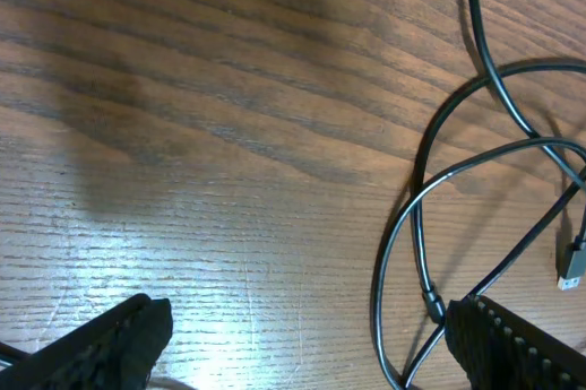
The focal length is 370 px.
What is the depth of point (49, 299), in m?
0.139
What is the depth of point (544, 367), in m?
0.064
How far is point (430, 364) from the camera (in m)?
0.225
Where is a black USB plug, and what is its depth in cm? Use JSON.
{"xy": [574, 261], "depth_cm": 24.4}
